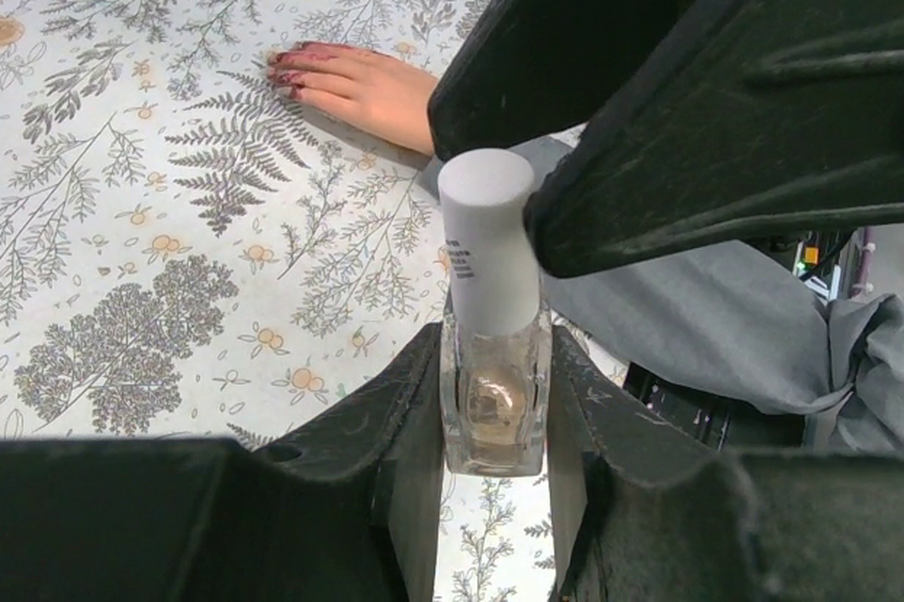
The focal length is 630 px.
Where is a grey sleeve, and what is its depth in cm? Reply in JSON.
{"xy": [704, 312], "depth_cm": 43.0}
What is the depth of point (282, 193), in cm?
44.7
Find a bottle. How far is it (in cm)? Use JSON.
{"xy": [495, 322], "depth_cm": 10.9}
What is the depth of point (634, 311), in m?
0.439
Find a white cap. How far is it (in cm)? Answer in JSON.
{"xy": [486, 180], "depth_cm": 9.6}
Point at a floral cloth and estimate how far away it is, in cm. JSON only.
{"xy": [166, 257], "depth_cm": 40.6}
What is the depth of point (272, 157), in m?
0.458
